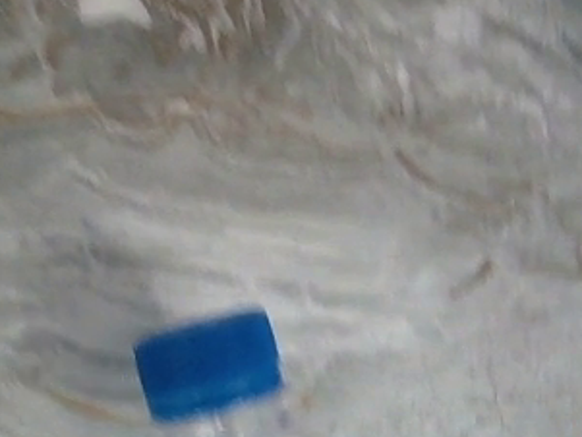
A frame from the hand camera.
1. Is distance camera to the blue-capped bottle located at (x=209, y=364) smaller than 4 in? Answer yes or no.
no
2. Is distance camera to the spot at (x=4, y=184) smaller than 6 in? Answer yes or no.
no
3. Is distance camera to the spot at (x=118, y=72) smaller than 3 in? Answer yes or no.
no
4. Is distance camera to the spot at (x=548, y=115) smaller than 5.8 in? Answer yes or no.
no
5. Is distance camera to the spot at (x=157, y=57) smaller than 16 in? Answer yes or no.
yes
6. Is distance camera to the spot at (x=289, y=312) smaller than 20 in? Answer yes or no.
yes
7. What's the 3D distance the blue-capped bottle located at (x=209, y=364) to the spot at (x=93, y=101) in inches? Number only.
3.2
8. What is the depth value of the spot at (x=93, y=101) in inches? Number only.
7.9
